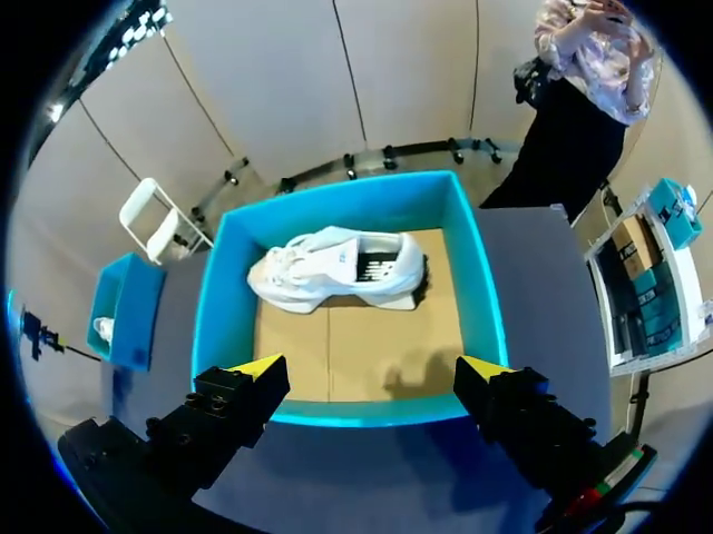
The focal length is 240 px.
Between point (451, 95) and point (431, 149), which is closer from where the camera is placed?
point (451, 95)

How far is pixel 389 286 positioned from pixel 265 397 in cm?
22.1

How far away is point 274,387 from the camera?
9.8 cm

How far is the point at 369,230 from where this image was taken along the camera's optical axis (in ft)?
1.350

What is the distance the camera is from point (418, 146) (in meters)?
1.711

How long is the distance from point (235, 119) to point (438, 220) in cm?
144.8

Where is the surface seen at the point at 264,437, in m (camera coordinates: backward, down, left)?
(-0.301, 0.284, 0.186)

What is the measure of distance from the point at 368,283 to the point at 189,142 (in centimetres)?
225.1

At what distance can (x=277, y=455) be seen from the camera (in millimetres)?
285

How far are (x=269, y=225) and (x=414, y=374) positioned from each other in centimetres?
33.9

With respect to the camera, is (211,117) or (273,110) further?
(211,117)

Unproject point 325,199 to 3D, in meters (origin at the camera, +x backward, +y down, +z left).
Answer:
(-0.334, -0.111, 0.069)

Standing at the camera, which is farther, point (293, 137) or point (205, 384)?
point (293, 137)

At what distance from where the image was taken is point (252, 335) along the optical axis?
1.225 ft

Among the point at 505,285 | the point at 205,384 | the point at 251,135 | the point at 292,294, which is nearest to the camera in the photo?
the point at 205,384

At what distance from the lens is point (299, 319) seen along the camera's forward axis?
38.0 centimetres

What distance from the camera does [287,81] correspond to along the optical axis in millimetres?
947

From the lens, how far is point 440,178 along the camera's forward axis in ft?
1.001

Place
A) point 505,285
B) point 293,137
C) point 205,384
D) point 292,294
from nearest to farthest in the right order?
point 205,384 → point 292,294 → point 505,285 → point 293,137

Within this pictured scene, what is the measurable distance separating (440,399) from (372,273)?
204 millimetres

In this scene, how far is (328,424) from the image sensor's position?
0.187 m

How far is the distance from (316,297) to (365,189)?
172 mm

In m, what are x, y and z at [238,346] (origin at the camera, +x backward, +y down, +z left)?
(-0.330, 0.120, 0.220)
